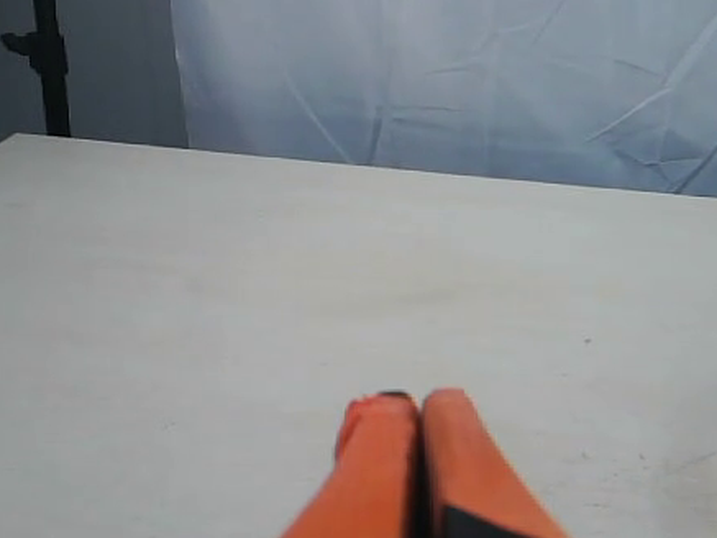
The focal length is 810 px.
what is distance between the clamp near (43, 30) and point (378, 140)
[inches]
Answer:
13 in.
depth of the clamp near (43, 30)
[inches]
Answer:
30 in.
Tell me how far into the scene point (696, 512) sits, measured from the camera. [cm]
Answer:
37 cm.
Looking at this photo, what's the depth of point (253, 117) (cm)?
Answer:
78 cm.
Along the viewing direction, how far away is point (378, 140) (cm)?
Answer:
77 cm.
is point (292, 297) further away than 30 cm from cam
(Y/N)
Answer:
Y.
